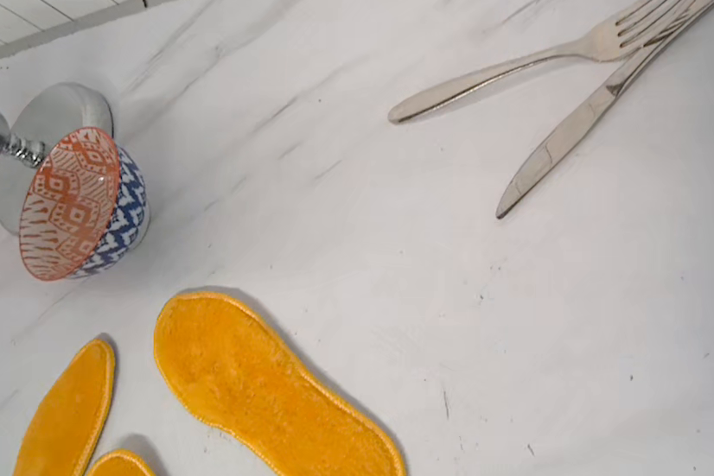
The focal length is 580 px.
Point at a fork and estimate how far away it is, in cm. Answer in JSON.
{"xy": [617, 35], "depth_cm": 33.7}
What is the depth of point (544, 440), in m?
0.30
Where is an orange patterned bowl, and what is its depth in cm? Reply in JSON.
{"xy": [110, 198], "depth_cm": 43.2}
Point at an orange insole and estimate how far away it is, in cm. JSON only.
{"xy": [231, 367], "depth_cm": 39.6}
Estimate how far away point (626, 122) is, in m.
0.32
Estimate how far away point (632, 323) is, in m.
0.29
